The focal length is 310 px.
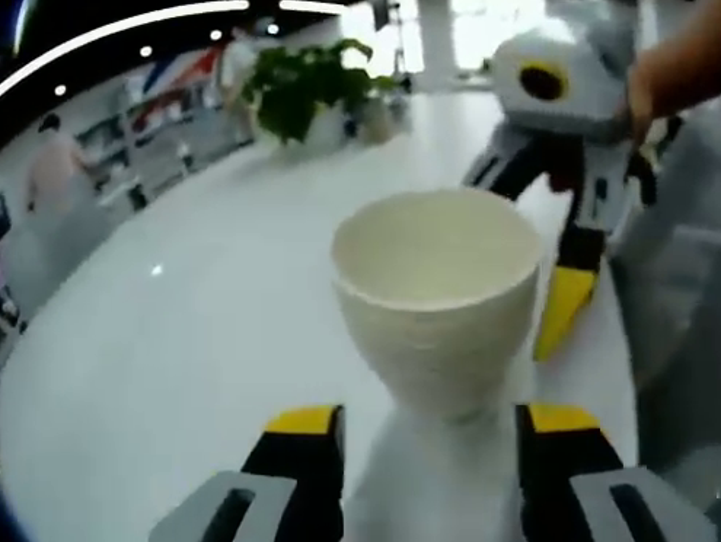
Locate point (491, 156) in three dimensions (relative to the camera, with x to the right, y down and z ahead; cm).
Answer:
(8.1, -7.4, 17.6)

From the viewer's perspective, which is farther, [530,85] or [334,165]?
[334,165]

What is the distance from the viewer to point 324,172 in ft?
1.905

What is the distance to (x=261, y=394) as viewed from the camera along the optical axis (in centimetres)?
20.0

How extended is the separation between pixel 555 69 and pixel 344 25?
6349mm

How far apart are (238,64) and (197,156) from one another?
5.320 feet

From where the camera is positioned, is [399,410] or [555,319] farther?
[399,410]

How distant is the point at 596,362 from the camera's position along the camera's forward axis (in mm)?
150

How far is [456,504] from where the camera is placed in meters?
0.115

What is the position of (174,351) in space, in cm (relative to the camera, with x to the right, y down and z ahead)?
(-18.6, 7.5, 25.6)

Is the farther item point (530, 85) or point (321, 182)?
point (321, 182)

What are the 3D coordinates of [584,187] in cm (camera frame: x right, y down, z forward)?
(12.0, -4.7, 13.2)

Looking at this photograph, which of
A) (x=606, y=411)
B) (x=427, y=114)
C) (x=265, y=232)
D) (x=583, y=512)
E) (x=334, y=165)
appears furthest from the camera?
(x=427, y=114)

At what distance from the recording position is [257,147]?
3.590ft

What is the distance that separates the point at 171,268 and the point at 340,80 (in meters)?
0.512

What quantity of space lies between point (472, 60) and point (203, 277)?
5420mm

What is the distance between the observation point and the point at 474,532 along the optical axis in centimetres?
10.0

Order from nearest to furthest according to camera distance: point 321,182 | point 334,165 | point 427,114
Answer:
point 321,182, point 334,165, point 427,114

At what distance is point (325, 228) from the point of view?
0.378 metres

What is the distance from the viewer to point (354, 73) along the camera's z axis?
0.592 meters

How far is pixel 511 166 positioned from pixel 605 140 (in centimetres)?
6.2

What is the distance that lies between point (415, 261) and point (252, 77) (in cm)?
69.7

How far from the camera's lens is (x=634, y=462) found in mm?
91
